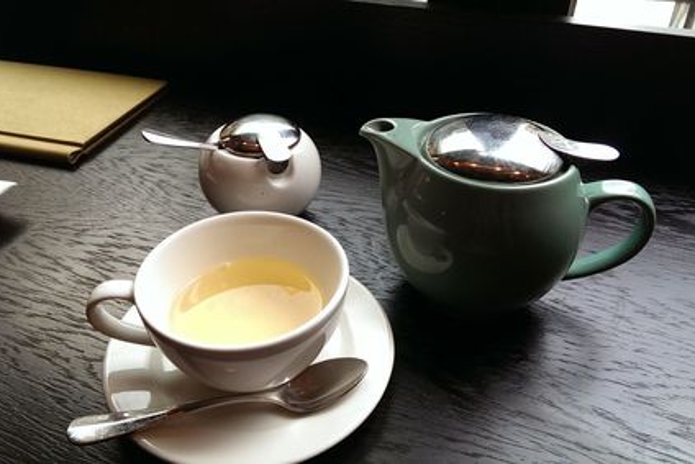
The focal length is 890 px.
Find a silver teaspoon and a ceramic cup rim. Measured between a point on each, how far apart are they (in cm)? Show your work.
Silver teaspoon: at (287, 397), depth ≈ 42.0 cm
Ceramic cup rim: at (259, 345), depth ≈ 38.3 cm
Gap across the image ≈ 3.1 cm
Depth gap = 42.0 − 38.3 = 3.7 cm
Distance = √(gap across the image² + depth gap²) = √(3.1² + 3.7²) = 4.8 cm
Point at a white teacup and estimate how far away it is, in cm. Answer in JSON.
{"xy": [212, 254], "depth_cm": 46.7}
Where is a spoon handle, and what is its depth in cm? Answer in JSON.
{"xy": [146, 417], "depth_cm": 40.3}
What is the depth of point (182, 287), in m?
0.453
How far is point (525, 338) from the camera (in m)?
0.477
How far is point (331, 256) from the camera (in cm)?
44.4
